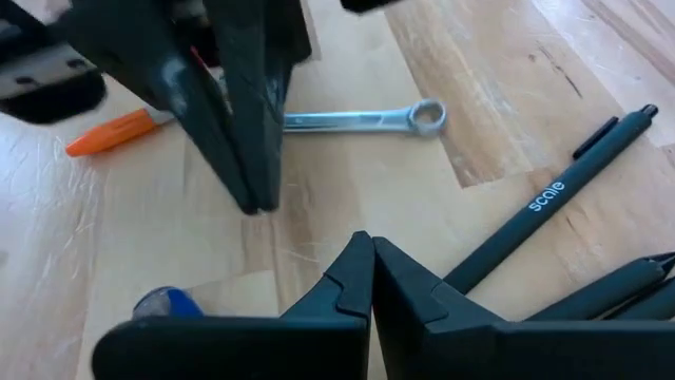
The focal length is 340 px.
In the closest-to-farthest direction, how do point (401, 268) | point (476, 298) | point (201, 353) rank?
point (201, 353), point (401, 268), point (476, 298)

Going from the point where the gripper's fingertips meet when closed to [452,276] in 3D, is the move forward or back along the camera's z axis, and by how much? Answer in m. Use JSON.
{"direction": "forward", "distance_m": 0.025}

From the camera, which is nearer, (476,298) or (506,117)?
(476,298)

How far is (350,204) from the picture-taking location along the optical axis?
0.536 feet

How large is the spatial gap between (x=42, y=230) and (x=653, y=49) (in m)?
0.34

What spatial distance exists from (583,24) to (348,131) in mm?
154

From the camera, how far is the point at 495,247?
0.14 meters

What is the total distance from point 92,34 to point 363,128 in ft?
0.39

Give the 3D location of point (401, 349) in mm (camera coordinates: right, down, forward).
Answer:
(13, 33, 72)

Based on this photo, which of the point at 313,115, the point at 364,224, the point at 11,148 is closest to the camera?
the point at 364,224

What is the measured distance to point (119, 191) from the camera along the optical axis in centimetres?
18.8

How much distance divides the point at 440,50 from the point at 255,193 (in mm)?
156

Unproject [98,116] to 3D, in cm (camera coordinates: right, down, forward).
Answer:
(-15.9, -5.0, 22.2)

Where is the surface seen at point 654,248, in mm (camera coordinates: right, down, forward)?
(124, 22, 134)

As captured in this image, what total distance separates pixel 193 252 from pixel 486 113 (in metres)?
0.16

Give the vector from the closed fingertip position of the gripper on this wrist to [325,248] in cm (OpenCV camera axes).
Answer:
(-1.7, 0.6, 4.5)

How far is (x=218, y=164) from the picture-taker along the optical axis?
10.9cm

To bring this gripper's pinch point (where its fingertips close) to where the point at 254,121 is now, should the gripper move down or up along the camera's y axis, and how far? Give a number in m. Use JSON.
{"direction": "up", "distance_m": 0.042}

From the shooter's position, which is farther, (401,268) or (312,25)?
(312,25)

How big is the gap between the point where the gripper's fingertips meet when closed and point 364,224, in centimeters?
4.8

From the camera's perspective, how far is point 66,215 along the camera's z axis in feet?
0.61

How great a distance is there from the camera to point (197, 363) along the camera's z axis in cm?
3.5

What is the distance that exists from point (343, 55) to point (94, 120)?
0.17 m

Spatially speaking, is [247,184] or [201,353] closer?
[201,353]

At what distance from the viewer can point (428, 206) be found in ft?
0.52

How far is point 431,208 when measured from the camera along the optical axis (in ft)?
0.51

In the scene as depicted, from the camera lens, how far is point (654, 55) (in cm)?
18.0
